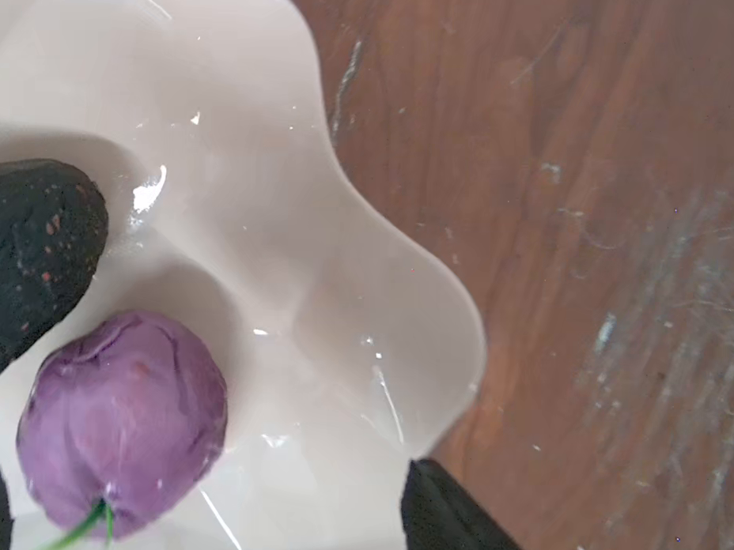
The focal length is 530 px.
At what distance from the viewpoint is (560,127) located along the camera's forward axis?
25.8 cm

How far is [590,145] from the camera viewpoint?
0.869ft

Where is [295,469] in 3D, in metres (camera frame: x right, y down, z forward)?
(-0.025, 0.057, 0.181)

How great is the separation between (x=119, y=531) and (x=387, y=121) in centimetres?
16.6

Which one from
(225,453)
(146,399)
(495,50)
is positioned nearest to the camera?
(146,399)

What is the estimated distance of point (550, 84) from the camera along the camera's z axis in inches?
10.03

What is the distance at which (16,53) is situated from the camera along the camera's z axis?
0.125 m

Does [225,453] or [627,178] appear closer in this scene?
[225,453]

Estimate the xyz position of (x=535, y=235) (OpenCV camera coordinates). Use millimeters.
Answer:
(66, -17, 255)

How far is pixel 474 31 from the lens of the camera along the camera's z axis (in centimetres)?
23.8

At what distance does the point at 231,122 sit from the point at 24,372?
10.6 centimetres

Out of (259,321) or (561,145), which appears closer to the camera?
(259,321)

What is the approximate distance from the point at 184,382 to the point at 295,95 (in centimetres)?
8.0

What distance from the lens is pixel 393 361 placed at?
0.164m

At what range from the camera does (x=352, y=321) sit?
0.167 metres

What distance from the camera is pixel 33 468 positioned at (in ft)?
0.408

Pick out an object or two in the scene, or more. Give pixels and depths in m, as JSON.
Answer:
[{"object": "bowl", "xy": [218, 55], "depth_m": 0.136}]

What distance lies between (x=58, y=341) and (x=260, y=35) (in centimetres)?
11.7
